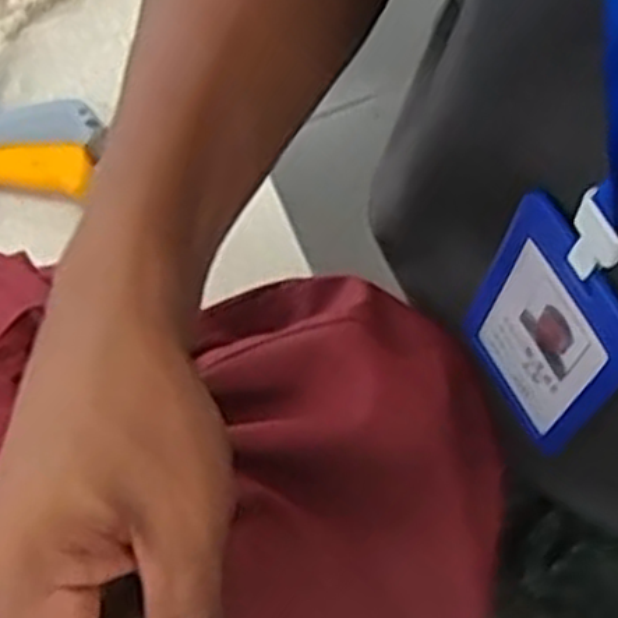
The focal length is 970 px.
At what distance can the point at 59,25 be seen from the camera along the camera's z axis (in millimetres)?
743

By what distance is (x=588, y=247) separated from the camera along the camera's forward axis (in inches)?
11.70

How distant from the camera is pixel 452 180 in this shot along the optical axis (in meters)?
0.357

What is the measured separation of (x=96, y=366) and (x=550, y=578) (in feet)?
0.921

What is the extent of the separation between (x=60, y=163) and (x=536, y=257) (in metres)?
0.411

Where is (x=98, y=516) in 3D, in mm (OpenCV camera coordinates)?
(-56, 57, 267)

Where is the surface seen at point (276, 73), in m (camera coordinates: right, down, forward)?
(-0.009, -0.078, 0.347)

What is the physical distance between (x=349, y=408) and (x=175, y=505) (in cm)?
11.1

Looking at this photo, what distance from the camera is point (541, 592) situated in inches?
18.14

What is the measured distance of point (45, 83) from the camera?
2.381 feet

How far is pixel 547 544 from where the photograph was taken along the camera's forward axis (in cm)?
46.4

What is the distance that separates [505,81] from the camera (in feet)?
0.942

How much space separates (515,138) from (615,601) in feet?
1.043

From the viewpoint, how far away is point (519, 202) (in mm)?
332

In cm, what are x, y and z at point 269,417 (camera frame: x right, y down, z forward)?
(-1.4, 4.2, 37.0)

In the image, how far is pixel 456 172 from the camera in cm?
35.0
